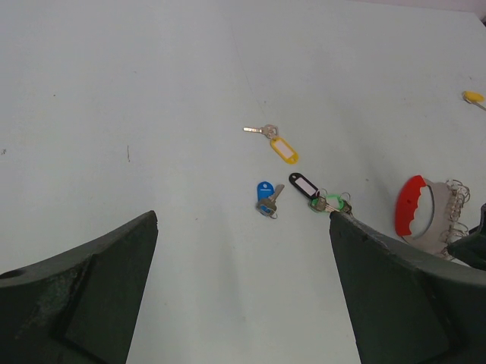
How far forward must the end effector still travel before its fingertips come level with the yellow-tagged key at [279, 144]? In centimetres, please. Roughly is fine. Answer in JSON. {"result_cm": 24}
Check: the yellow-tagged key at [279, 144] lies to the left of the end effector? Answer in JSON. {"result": false}
